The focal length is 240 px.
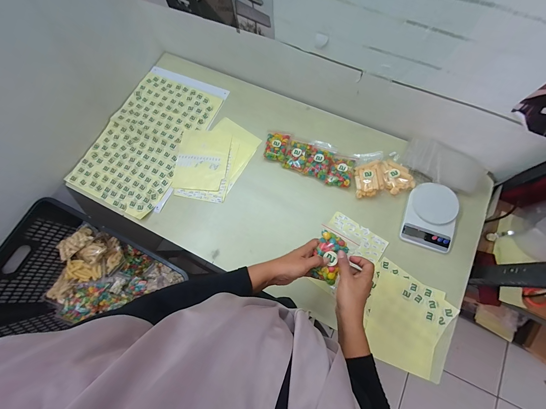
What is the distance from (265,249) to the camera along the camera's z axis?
712mm

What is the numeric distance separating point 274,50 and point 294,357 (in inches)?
33.09

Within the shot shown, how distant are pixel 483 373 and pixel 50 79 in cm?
234.6

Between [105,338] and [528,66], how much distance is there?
0.774m

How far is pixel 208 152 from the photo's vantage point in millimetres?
791

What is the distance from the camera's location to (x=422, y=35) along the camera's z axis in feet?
1.596

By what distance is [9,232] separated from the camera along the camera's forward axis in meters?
0.687

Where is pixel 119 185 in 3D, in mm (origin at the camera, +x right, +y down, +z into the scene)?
(-495, -61, 773)

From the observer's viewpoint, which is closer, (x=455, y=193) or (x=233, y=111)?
(x=455, y=193)

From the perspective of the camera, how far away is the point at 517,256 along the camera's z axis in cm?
68.1

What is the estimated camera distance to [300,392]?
0.762ft

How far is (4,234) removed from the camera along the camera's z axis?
67.9 cm

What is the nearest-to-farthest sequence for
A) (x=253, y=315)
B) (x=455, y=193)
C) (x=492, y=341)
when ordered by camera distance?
(x=253, y=315) < (x=455, y=193) < (x=492, y=341)

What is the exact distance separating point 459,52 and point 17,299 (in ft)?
4.444

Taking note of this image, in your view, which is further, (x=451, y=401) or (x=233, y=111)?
(x=451, y=401)

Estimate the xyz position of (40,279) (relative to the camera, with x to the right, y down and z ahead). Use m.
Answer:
(-0.778, 0.252, 0.803)

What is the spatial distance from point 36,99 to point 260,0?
901 millimetres

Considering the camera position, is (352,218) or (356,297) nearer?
(356,297)

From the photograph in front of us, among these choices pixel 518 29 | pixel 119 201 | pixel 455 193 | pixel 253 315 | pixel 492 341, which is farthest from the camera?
pixel 492 341

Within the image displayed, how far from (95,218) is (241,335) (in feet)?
2.831

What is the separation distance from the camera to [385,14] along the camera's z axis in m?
0.485

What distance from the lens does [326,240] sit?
0.499 meters

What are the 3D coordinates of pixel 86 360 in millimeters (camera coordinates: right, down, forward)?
(-155, 130, 200)
